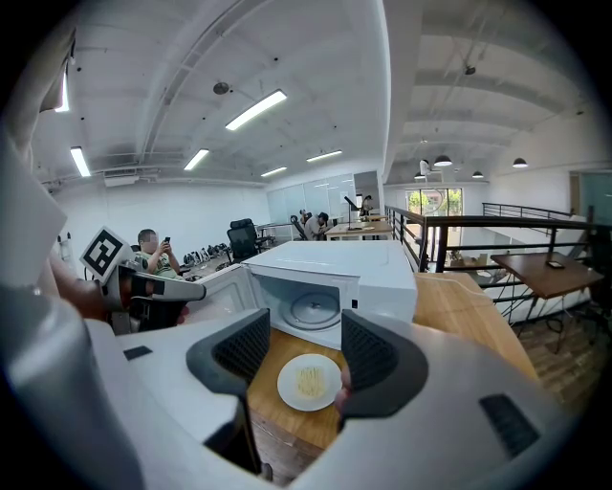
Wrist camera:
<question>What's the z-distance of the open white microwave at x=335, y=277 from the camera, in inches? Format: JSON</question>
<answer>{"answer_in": 11.0}</answer>
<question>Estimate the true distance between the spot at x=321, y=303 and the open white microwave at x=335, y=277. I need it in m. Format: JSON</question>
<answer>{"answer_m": 0.273}</answer>
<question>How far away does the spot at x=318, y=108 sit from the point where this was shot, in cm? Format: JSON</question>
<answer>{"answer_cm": 266.4}</answer>
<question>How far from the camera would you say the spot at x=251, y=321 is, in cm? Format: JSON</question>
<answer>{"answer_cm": 7.4}</answer>
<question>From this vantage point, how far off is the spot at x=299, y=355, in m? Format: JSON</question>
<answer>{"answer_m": 0.348}</answer>
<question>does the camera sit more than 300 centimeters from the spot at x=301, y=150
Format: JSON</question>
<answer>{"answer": true}</answer>
